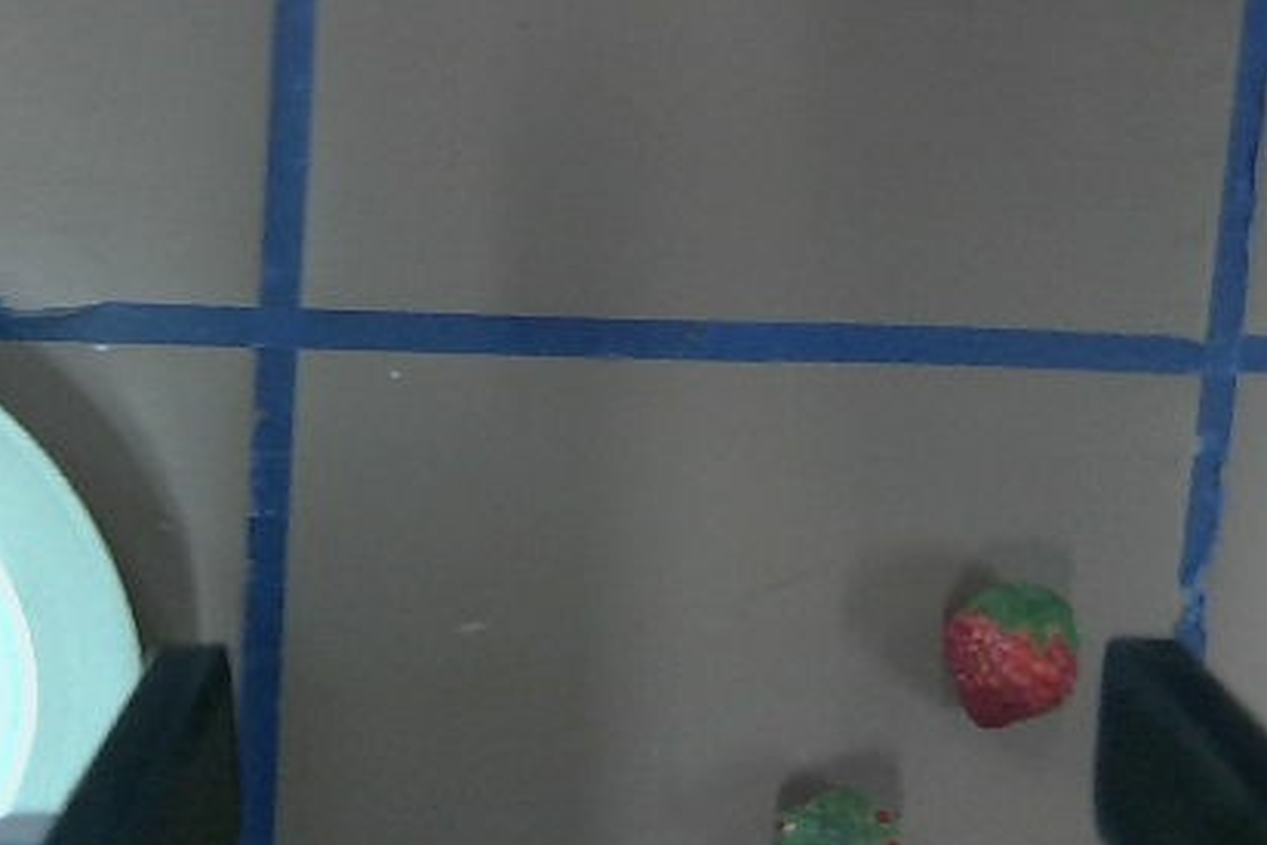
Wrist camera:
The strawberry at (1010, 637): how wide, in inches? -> ~1.2 in.
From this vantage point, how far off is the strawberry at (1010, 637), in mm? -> ~346 mm.
